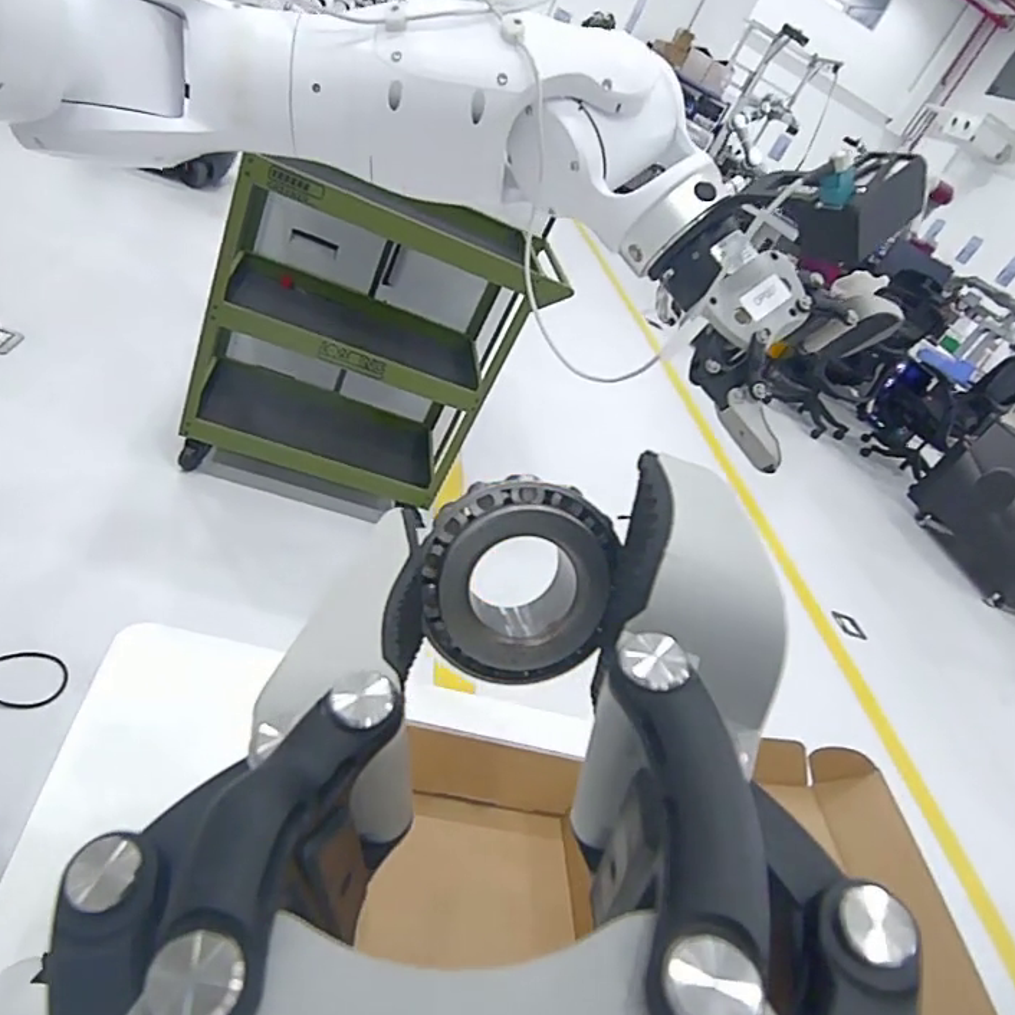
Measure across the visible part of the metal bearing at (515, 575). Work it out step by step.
Physical span ≈ 3.6 cm
Edges: (495, 682), (535, 479)
Span in pixels = √((535 − 495)² + (682 − 479)²) = 207 px
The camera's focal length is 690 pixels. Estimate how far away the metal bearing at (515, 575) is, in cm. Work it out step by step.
Distance from the camera = focal length × physical span ÷ span in pixels = 690 × 3.6 ÷ 207 = 12.0 cm
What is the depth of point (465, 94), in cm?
37.8
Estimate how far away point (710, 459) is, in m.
3.021
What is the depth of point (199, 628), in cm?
136.2
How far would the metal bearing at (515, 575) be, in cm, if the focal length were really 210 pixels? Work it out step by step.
Distance from the camera = focal length × physical span ÷ span in pixels = 210 × 3.6 ÷ 207 = 3.7 cm
